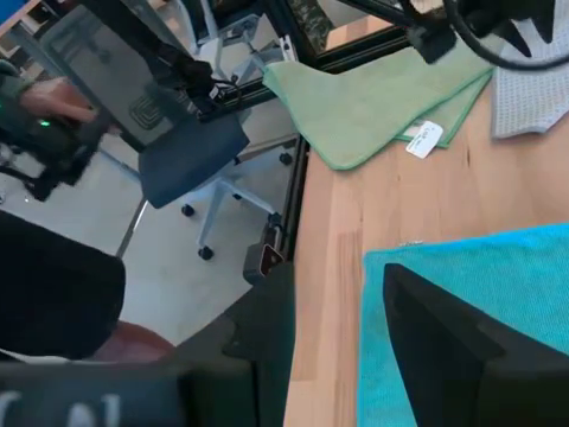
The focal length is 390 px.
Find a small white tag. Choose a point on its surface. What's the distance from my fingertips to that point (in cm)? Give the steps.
Where the fingertips would meet: pixel (344, 279), depth ≈ 10.9 cm
Small white tag: pixel (426, 138), depth ≈ 52.6 cm
Ahead = object depth - fingertip depth = 52.6 - 10.9 = 41.7 cm
Right of the fingertips ≈ 15.2 cm
Down from the fingertips ≈ -12.2 cm
Straight-line distance = sqrt(ahead^2 + right^2 + down^2) = sqrt(41.7^2 + 15.2^2 + (-12.2)^2) = 46.0 cm
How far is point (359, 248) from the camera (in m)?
0.473
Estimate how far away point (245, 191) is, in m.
1.943
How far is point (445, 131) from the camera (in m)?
0.519
